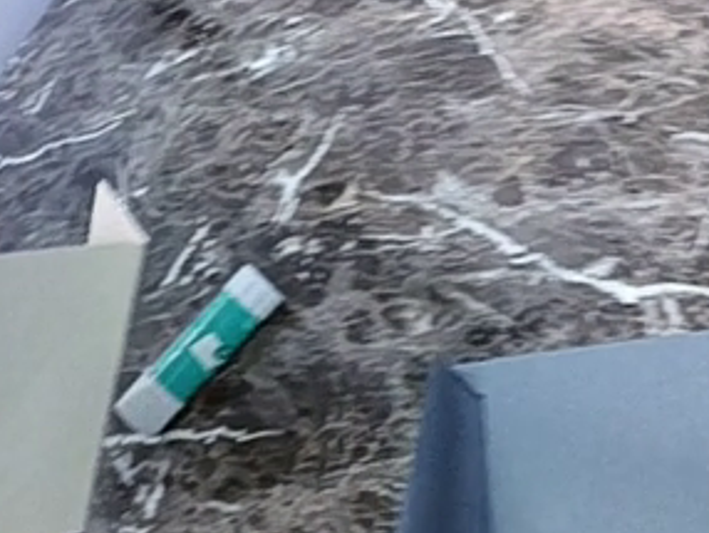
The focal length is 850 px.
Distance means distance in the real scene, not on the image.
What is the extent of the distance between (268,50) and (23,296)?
0.306 metres

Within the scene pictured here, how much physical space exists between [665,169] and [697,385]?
0.094 m

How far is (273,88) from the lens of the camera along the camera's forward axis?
492 mm

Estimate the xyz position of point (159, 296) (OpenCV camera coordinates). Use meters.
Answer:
(-0.102, 0.015, 0.437)

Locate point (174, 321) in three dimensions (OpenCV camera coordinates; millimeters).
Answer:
(-90, 27, 419)

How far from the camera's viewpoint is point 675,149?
32.1 centimetres

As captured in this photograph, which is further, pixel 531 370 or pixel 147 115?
pixel 147 115

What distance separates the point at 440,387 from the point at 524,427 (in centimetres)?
3.3

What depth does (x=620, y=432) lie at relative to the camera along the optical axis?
0.881 ft

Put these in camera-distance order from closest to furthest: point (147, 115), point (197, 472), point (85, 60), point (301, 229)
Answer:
point (197, 472) → point (301, 229) → point (147, 115) → point (85, 60)

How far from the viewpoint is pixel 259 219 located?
429 millimetres

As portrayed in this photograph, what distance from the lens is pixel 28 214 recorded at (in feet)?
1.882

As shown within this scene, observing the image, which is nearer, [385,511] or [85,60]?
[385,511]

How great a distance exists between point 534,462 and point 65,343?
0.531 feet

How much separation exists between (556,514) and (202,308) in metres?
0.215

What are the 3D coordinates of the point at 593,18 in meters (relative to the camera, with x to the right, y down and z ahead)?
(0.115, -0.118, 0.386)

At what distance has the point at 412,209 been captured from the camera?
377 millimetres

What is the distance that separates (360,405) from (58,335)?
0.405 ft

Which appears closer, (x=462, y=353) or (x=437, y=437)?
(x=437, y=437)

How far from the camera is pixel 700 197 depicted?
304 millimetres

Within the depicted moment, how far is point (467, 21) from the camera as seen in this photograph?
43.2 cm

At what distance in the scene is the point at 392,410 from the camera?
32.2 cm

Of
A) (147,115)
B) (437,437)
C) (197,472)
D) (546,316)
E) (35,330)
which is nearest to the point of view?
(35,330)
